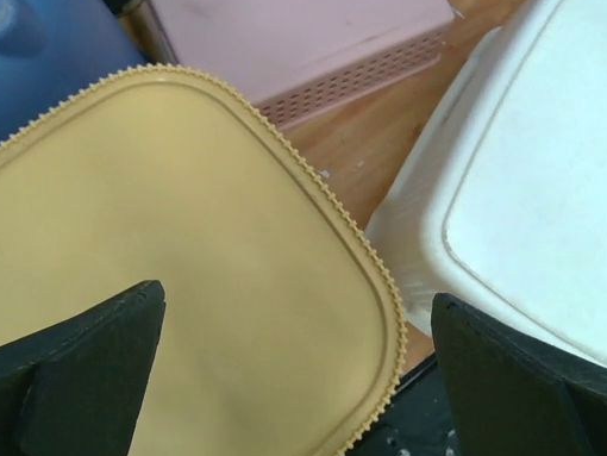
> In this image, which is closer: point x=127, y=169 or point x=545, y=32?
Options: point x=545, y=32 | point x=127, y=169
point x=127, y=169
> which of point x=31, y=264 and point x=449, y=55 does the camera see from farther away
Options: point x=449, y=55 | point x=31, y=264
point x=449, y=55
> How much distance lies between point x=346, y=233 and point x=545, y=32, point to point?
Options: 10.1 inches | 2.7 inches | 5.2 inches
10.1 inches
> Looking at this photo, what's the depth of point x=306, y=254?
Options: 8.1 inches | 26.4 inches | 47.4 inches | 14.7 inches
8.1 inches
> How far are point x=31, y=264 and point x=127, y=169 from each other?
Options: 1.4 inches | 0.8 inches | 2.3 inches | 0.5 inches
2.3 inches
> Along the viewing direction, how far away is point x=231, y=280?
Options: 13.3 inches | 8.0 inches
8.0 inches
